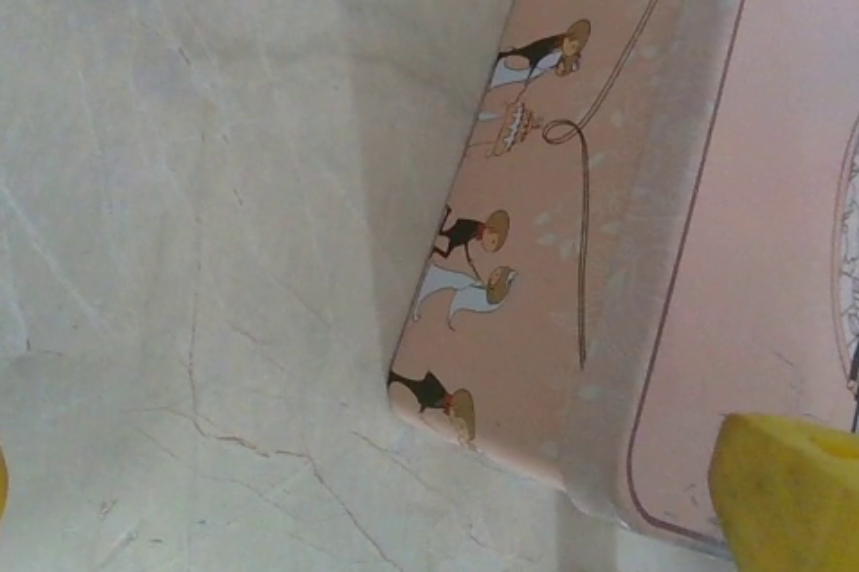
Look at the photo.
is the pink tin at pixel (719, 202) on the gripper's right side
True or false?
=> True
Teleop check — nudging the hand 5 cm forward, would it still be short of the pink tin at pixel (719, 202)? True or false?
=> True
